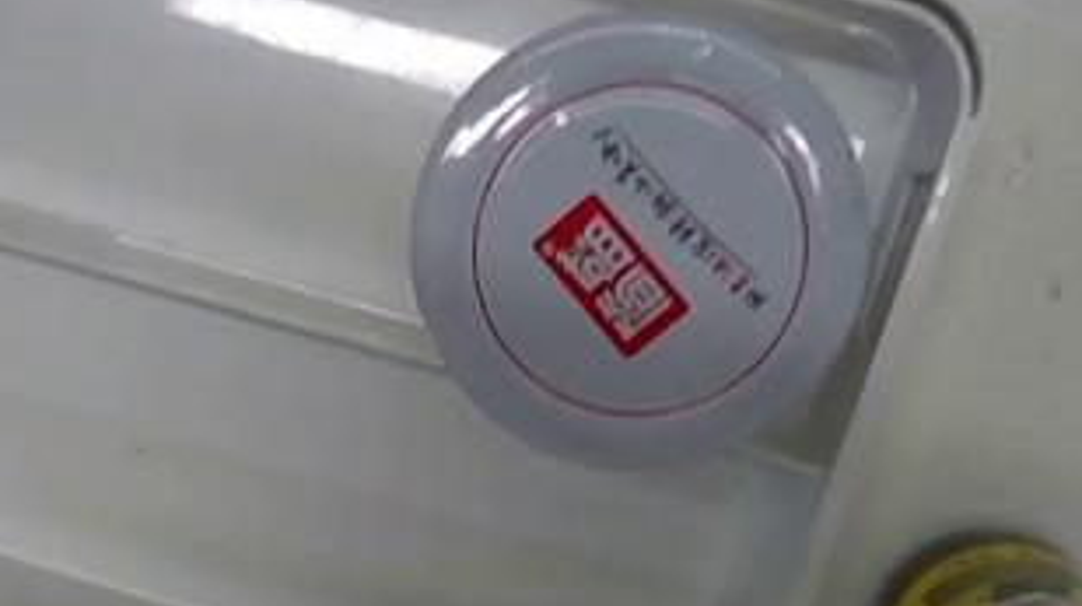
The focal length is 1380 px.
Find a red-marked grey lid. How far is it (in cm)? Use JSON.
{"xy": [639, 232], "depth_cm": 18.3}
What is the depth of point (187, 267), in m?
0.292
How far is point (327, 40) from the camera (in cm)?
27.4
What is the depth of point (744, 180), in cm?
17.9
